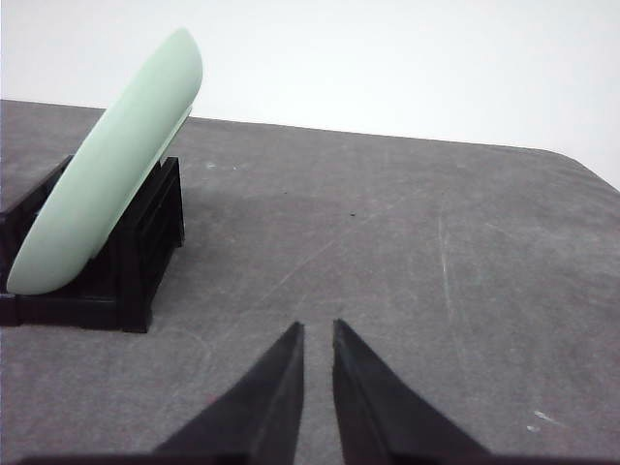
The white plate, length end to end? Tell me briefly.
Measured end to end, the white plate is approximately 17.3 cm.
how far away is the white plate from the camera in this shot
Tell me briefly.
From the viewpoint of this photo, the white plate is 21.2 cm away.
